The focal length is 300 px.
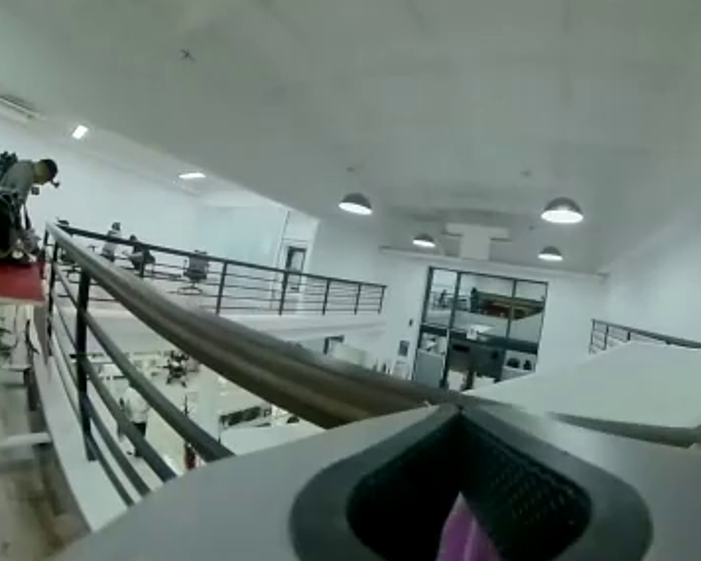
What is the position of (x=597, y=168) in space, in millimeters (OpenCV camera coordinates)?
(3474, -1666, 3098)

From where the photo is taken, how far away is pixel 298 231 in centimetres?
662.1

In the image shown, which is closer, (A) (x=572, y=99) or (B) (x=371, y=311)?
(A) (x=572, y=99)

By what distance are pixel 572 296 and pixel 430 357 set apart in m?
4.04

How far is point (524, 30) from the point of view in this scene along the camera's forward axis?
178.7cm

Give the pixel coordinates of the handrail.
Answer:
(253, 369)

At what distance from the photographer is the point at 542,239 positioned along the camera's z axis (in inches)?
219.17

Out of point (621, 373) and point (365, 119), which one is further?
point (365, 119)

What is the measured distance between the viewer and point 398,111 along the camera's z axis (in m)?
3.65

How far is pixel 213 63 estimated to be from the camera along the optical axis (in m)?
3.26

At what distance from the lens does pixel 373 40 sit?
2572 millimetres

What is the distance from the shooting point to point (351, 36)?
259.0 cm

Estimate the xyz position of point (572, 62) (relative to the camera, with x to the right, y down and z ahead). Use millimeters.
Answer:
(1942, -2133, 1843)

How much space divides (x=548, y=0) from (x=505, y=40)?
1.948 ft

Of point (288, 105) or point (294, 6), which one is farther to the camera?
point (288, 105)

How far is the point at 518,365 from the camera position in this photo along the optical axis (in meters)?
6.36

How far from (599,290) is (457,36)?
608.9cm

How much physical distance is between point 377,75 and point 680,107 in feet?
11.28
